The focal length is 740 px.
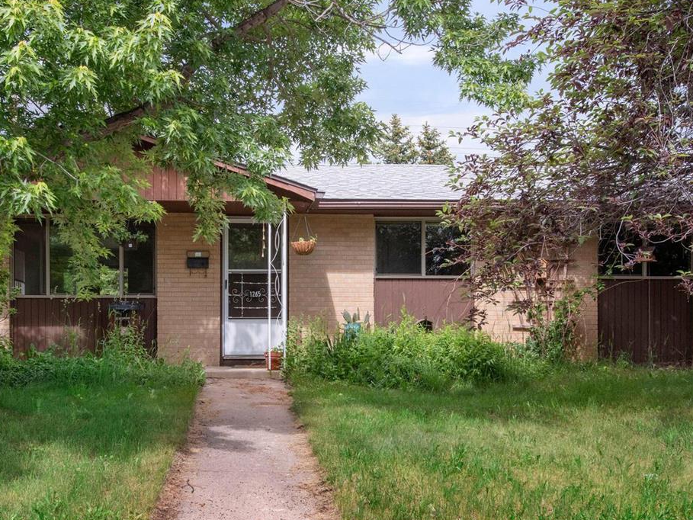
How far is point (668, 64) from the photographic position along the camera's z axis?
7.43 meters

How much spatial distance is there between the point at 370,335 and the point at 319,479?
5.48 m

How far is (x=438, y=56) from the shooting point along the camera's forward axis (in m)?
8.92

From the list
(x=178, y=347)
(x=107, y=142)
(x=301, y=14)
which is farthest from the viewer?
(x=178, y=347)

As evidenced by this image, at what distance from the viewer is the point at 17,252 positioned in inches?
500

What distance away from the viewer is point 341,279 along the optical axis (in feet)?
45.2

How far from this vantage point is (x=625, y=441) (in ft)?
23.0

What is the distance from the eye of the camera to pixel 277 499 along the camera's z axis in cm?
548

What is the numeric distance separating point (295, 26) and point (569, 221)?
3972 mm

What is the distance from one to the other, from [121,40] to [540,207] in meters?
4.62

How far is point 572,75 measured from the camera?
319 inches

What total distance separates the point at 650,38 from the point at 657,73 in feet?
1.12

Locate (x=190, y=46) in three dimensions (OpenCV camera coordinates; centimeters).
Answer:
(-150, -203, 710)

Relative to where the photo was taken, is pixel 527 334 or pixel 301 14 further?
pixel 527 334

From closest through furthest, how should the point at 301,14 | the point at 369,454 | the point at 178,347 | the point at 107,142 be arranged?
the point at 369,454 < the point at 107,142 < the point at 301,14 < the point at 178,347

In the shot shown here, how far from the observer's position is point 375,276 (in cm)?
1396

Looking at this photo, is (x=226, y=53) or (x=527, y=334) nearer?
(x=226, y=53)

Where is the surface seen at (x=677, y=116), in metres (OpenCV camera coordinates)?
(3.13, -1.35, 7.42)

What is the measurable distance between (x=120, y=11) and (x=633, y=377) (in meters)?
9.16

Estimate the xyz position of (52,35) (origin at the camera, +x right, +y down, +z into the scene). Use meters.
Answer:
(-2.20, -1.67, 5.47)

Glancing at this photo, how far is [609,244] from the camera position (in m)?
14.0

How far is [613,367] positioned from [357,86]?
258 inches

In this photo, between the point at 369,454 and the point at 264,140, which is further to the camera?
the point at 264,140
